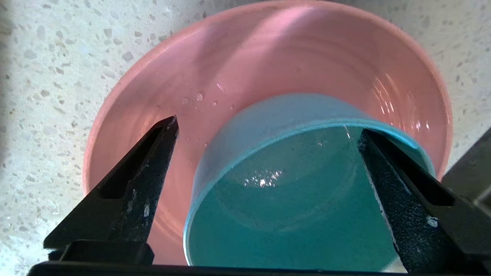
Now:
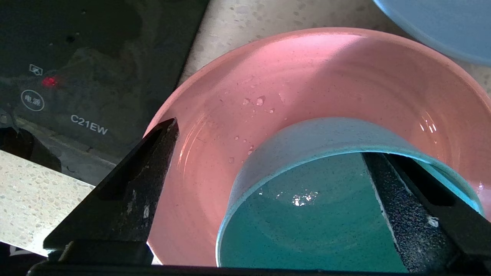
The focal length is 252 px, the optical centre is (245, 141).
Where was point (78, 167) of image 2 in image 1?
out of view
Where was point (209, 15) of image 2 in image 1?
out of view
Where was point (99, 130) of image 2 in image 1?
out of view
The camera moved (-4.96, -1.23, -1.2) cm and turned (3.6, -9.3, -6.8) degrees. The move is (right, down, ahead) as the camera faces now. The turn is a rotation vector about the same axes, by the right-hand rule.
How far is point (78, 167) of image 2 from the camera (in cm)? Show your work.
Match in image 1: out of view, so can't triangulate
Estimated depth ≈ 18.1 cm
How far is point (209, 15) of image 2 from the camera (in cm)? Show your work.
Match in image 1: out of view, so can't triangulate
Estimated depth ≈ 14.0 cm
